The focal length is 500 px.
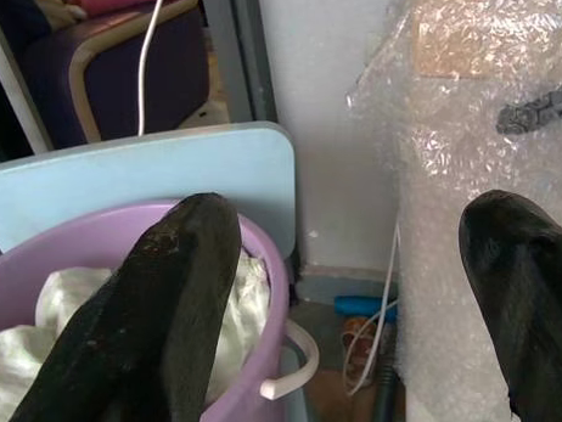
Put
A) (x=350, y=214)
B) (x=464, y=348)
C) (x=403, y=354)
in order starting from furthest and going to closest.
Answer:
1. (x=350, y=214)
2. (x=403, y=354)
3. (x=464, y=348)

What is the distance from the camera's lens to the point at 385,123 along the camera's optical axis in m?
0.334

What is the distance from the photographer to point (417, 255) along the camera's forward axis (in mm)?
359

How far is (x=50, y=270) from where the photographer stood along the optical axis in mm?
551

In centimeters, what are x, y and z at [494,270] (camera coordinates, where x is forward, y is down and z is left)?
(8.5, 1.1, -3.8)

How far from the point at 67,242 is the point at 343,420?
0.633m

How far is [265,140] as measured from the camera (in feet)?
1.884

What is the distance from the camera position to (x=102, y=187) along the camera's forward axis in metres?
0.594

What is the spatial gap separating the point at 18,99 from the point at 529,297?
55.37 inches

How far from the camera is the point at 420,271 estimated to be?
36.2cm

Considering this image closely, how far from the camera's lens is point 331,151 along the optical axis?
966mm

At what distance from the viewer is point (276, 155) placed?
1.909ft

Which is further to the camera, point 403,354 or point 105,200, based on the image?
point 105,200

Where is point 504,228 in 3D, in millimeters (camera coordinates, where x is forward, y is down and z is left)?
(84, 3, -39)

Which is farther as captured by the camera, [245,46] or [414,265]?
[245,46]

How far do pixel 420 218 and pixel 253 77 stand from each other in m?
0.615

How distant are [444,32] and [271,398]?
0.277 m

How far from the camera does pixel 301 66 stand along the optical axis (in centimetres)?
89.3

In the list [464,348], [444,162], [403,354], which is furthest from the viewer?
[403,354]

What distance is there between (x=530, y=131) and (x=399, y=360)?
24.8 centimetres

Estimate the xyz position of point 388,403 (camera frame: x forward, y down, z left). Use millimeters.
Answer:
(909, 351, -197)

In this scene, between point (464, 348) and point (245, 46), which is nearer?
point (464, 348)

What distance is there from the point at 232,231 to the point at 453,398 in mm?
348
